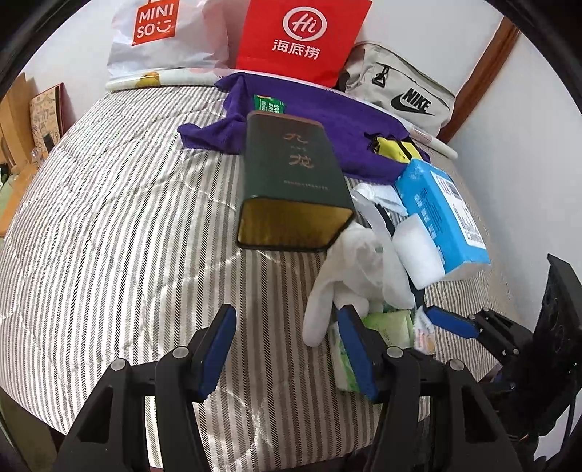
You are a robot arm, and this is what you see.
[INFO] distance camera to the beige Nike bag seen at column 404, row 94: 376 millimeters
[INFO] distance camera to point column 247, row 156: 147 millimeters
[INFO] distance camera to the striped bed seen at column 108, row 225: 151 millimeters
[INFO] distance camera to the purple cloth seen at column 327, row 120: 328 millimeters
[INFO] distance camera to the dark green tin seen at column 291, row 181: 140 millimeters
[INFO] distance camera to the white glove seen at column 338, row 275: 158 millimeters
